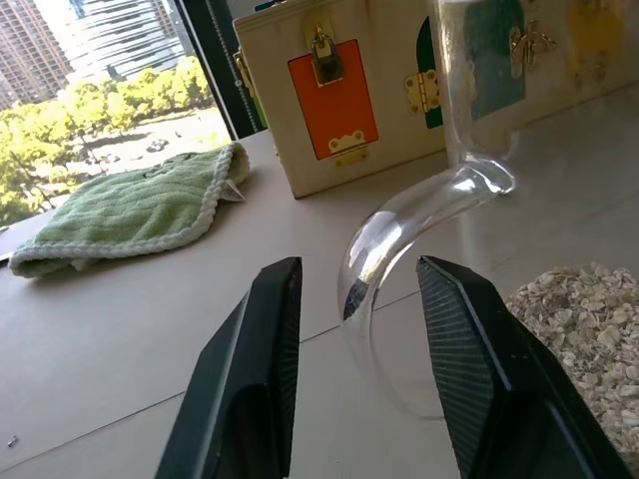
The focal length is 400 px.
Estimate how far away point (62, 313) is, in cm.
27.4
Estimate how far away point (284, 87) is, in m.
0.260
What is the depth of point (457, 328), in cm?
7.3
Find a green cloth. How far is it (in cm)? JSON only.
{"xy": [152, 210], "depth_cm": 31.3}
